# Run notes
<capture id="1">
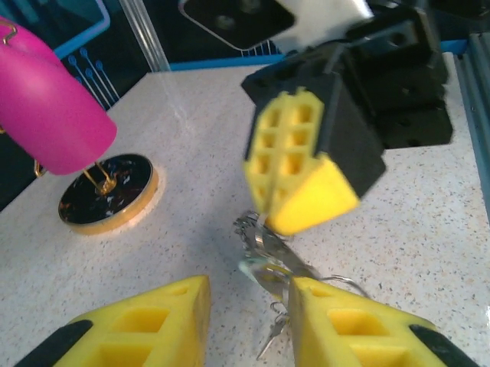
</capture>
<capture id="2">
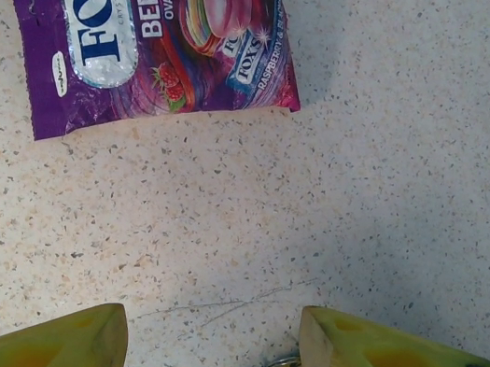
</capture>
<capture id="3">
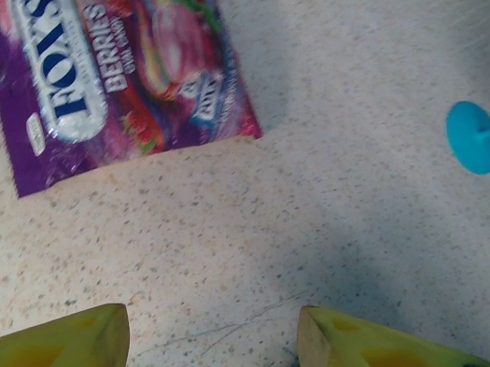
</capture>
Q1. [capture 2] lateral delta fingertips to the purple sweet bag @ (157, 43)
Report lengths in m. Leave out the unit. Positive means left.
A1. 0.031

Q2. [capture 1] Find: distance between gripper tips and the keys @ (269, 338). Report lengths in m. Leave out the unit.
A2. 0.209

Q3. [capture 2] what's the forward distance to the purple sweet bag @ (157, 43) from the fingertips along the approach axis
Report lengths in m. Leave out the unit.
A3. 0.141

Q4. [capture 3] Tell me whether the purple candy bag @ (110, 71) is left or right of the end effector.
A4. left

